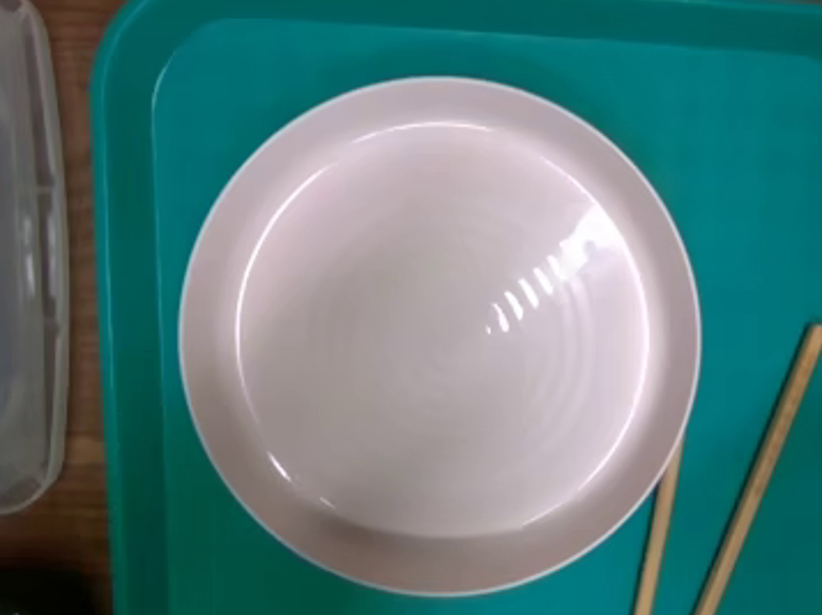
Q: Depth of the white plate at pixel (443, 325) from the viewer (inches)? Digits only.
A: 11.1
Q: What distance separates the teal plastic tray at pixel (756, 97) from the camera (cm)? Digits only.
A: 28.8
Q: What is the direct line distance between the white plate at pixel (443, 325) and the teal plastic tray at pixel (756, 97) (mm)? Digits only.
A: 150
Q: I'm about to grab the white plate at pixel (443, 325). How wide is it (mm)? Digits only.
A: 185
